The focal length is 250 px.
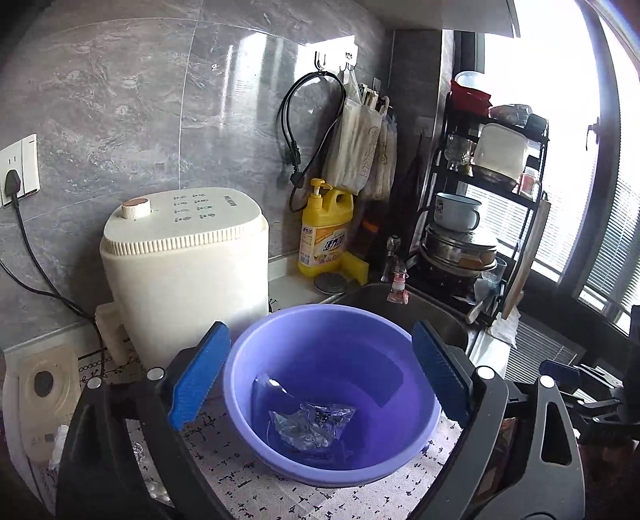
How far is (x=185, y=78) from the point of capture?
0.907 feet

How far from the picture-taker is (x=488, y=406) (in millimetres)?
51

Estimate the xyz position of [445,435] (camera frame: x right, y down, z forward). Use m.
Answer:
(0.190, 0.268, 0.260)

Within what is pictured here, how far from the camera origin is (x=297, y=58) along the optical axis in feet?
1.292

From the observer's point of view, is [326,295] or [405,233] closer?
[326,295]

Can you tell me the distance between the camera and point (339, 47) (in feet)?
1.443

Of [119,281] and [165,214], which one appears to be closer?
[119,281]

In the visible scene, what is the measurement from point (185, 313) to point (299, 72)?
49.9cm

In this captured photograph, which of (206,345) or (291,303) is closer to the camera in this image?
(206,345)

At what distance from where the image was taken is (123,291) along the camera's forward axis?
0.584ft

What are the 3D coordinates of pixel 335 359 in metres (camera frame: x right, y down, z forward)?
(0.021, 0.131, 0.295)

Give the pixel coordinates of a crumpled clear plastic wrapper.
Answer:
[310, 428]

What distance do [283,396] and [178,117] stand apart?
1.436ft

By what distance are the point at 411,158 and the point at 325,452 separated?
27.73 inches

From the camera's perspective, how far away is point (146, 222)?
0.674 ft

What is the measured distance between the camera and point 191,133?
0.334m

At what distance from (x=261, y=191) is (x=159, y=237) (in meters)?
0.333

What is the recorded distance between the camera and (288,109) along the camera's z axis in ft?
1.430
